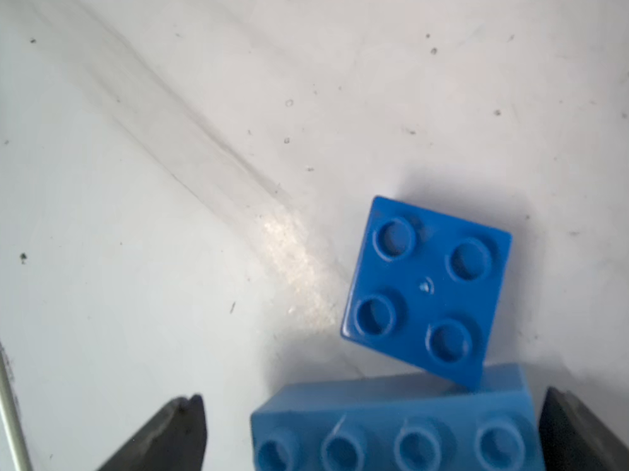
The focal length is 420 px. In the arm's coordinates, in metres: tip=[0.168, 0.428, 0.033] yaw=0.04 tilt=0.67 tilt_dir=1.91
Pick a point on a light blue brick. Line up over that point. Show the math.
Light blue brick: pixel (401, 461)
Where the gripper would land: (371, 421)
Error right in the image ≈ 0.009 m
Error up in the image ≈ -0.002 m
Image right, in the arm's axes = (cos(yaw), sin(yaw)) = (cos(0.04), sin(0.04)) = (0.999, 0.040)
Image up, in the arm's axes = (-sin(yaw), cos(yaw)) = (-0.040, 0.999)
Move = error right * image right + error up * image up = 0.009 * (0.999, 0.040) + (-0.002) * (-0.040, 0.999) = (0.009, -0.002) m
Goal = tip + move = (0.168, 0.428) + (0.009, -0.002) = (0.177, 0.426) m
Length of the move = sqrt(0.009^2 + (-0.002)^2) = 0.009 m
Lined up before moving (within 0.02 m)? 0.009 < 0.02, so yes
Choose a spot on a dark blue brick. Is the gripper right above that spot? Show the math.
Dark blue brick: pixel (426, 289)
Where the gripper would land: (371, 421)
Error right in the image ≈ 0.013 m
Error up in the image ≈ 0.027 m
Image right, in the arm's axes = (cos(yaw), sin(yaw)) = (cos(0.04), sin(0.04)) = (0.999, 0.040)
Image up, in the arm's axes = (-sin(yaw), cos(yaw)) = (-0.040, 0.999)
Move = error right * image right + error up * image up = 0.013 * (0.999, 0.040) + 0.027 * (-0.040, 0.999) = (0.012, 0.027) m
Goal = tip + move = (0.168, 0.428) + (0.012, 0.027) = (0.180, 0.455) m
Length of the move = sqrt(0.012^2 + 0.027^2) = 0.030 m
Lined up (within 0.02 m)? 0.030 >= 0.02, so no
